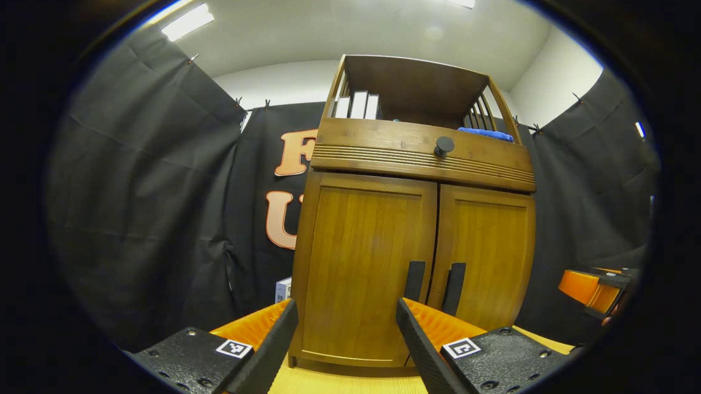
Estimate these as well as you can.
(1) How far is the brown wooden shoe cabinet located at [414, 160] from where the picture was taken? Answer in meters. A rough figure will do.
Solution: 0.40
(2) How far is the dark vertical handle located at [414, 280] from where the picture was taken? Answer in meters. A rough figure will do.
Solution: 0.34
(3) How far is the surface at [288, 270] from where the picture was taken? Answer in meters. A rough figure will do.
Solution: 0.94
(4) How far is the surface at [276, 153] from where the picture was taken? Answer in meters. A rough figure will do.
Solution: 1.05
